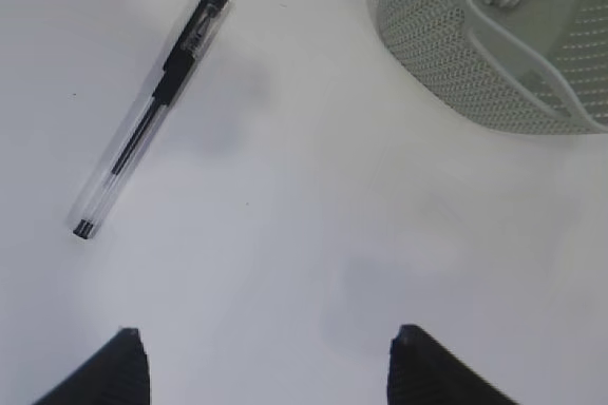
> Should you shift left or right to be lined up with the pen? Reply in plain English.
Looks like left.
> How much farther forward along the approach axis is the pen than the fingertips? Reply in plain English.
The pen: 20.2 cm.
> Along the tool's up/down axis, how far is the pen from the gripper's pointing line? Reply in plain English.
Should be 5.7 cm up.
